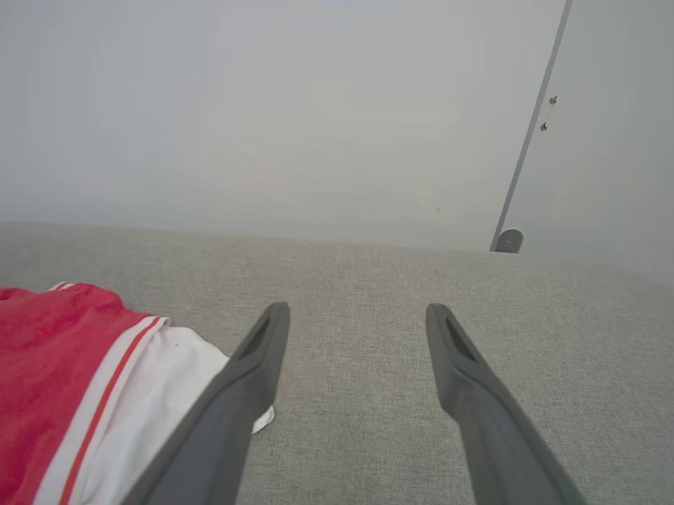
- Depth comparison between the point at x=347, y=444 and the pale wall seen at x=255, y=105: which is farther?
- The pale wall seen at x=255, y=105.
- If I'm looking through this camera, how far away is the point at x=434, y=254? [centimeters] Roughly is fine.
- About 37 centimeters.
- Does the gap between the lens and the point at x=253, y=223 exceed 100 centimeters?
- No.
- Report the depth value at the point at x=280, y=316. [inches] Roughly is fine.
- About 4 inches.
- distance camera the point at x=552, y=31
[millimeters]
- About 395 millimeters.
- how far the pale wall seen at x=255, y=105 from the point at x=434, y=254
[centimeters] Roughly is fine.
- About 32 centimeters.
